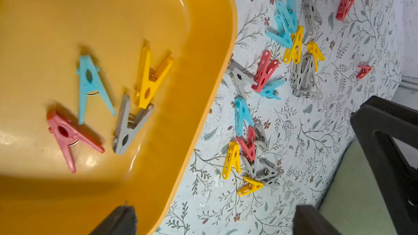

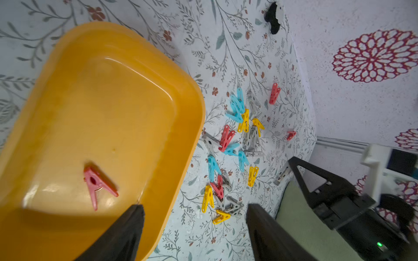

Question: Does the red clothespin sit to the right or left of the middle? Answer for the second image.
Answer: right

